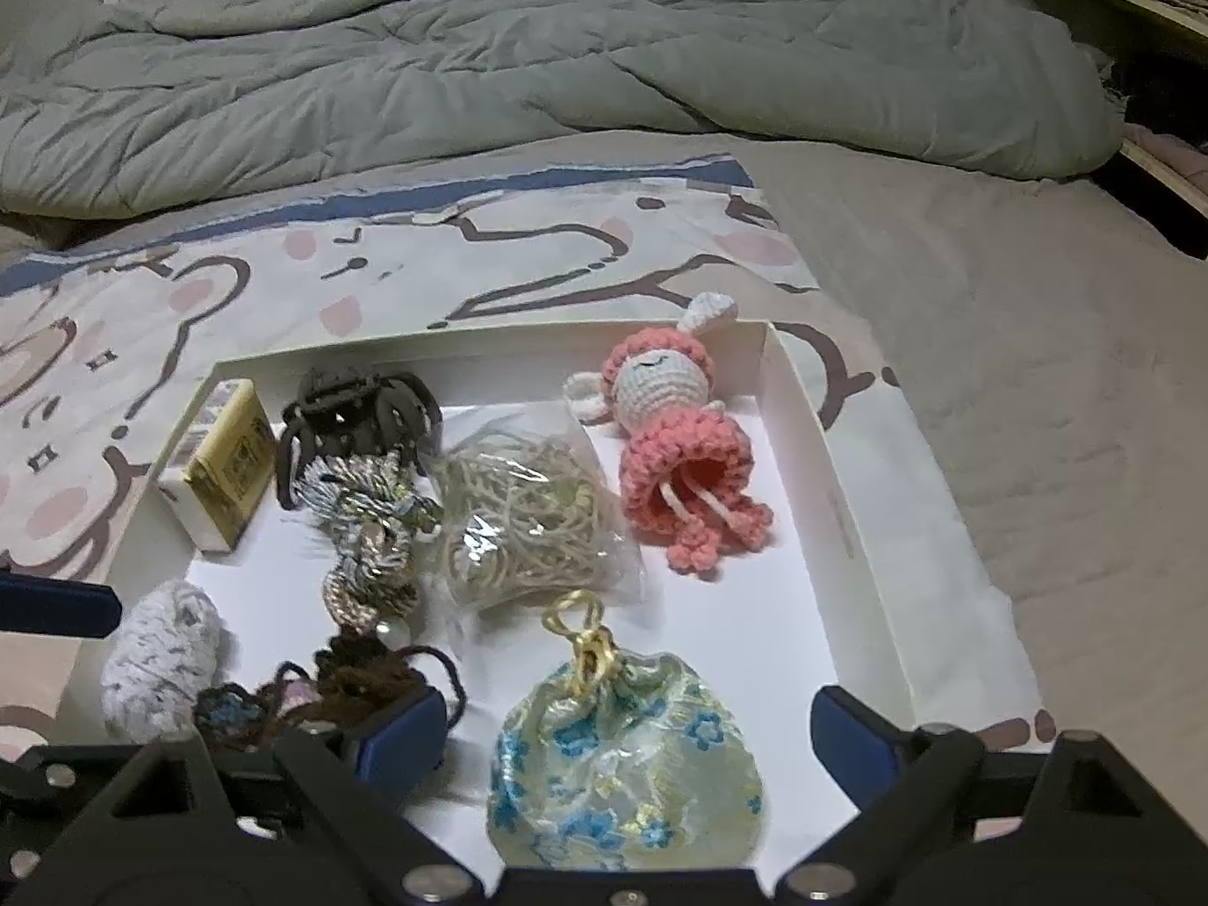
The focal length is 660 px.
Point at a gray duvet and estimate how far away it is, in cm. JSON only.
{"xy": [837, 32], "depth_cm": 66.5}
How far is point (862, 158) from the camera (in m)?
0.646
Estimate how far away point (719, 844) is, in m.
0.194
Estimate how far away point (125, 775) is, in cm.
6.3
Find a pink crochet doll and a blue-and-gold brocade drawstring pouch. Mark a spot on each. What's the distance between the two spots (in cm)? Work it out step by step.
Pink crochet doll: at (686, 460), depth ≈ 26.8 cm
Blue-and-gold brocade drawstring pouch: at (622, 765), depth ≈ 20.0 cm
Gap across the image ≈ 10.7 cm
Depth gap = 26.8 − 20.0 = 6.8 cm
Distance = √(gap across the image² + depth gap²) = √(10.7² + 6.8²) = 12.7 cm
